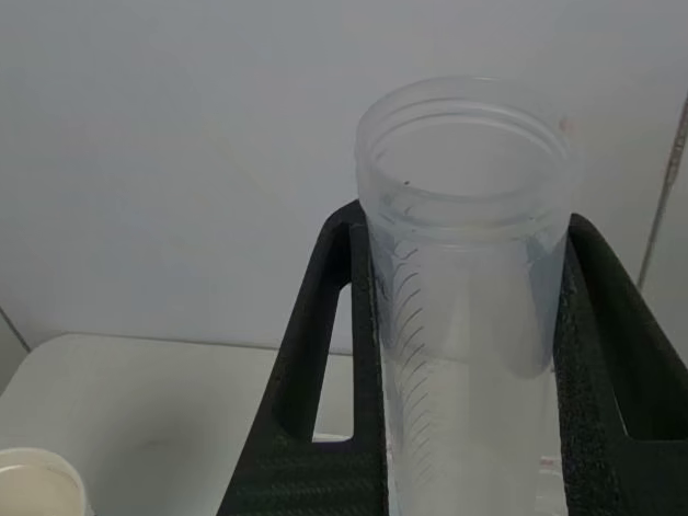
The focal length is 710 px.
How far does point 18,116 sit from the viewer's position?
37.0 cm

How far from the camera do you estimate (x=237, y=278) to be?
43.4 cm

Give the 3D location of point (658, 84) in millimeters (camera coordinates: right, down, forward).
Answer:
(133, -73, 285)

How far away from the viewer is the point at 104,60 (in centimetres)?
33.5

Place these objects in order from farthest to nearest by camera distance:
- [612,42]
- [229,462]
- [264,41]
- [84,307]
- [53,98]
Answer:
[84,307] → [229,462] → [53,98] → [264,41] → [612,42]

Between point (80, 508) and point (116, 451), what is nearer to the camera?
point (80, 508)

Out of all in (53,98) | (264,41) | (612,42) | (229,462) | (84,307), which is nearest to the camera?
(612,42)

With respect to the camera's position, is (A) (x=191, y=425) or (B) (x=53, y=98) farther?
(A) (x=191, y=425)

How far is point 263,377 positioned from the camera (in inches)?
18.59

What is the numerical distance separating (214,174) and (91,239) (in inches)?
4.07

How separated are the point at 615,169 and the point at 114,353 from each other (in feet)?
1.148

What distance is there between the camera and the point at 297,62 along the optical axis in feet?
1.035

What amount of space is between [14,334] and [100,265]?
0.441 feet

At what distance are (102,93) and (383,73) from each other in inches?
5.48

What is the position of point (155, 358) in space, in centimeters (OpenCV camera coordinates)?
(-12.6, 6.8, 49.1)

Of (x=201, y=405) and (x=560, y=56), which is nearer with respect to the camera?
(x=560, y=56)

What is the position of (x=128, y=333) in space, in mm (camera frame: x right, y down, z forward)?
(-146, 52, 499)

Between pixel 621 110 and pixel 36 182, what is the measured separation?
1.011 feet

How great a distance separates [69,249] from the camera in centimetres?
44.0

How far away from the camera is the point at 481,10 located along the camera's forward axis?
0.279m

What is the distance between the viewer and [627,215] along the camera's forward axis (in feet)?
1.116

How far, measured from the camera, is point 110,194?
39.8 cm

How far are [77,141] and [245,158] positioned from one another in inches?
3.52
